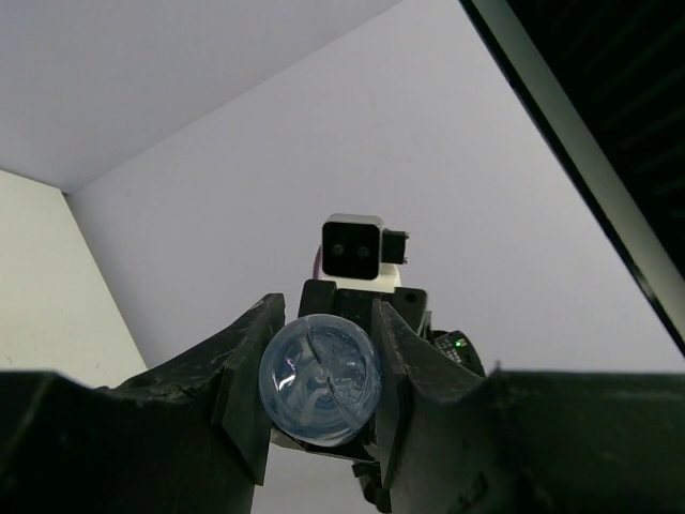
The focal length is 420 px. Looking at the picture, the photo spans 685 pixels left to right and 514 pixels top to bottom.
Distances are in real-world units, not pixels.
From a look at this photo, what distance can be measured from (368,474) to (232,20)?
0.662 meters

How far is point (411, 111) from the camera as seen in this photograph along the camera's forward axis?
2.671 feet

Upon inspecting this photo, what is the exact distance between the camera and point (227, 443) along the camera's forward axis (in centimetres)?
7.9

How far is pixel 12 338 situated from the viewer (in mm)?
535

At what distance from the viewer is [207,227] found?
0.830 metres

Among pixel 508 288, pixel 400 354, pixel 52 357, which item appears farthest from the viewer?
pixel 508 288

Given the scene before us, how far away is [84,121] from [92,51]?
15.4cm

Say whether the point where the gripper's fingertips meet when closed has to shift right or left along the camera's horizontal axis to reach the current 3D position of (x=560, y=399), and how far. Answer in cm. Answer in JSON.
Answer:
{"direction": "right", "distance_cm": 2.3}

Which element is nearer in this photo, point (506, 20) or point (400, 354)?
point (400, 354)

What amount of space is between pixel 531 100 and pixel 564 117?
25.6 centimetres

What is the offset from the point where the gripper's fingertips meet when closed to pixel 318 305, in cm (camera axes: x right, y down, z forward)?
(-0.9, 1.0, 10.6)

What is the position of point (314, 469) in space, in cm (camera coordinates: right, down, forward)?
(-5.4, 39.4, 79.0)

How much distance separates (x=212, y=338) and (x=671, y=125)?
10.768 ft

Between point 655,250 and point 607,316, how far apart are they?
102.09 inches

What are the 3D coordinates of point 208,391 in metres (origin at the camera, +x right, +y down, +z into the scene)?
(-0.023, 0.022, 0.071)

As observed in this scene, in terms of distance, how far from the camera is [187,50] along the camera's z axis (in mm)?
663

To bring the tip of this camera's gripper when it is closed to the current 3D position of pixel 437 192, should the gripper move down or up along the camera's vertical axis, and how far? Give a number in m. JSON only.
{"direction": "up", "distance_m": 0.147}

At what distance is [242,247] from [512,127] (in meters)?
0.567

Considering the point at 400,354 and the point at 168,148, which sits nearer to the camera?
the point at 400,354

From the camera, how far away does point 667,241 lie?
2786 mm

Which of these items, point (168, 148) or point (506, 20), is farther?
point (506, 20)

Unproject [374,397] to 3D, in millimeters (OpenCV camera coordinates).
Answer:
(8, 35, 108)

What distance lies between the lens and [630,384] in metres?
0.034

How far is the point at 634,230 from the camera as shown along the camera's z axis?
281.2 cm

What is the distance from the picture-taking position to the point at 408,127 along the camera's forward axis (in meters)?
0.813

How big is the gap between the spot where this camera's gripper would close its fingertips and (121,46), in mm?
626

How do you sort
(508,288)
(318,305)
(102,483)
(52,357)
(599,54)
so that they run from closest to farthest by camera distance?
1. (102,483)
2. (318,305)
3. (52,357)
4. (508,288)
5. (599,54)
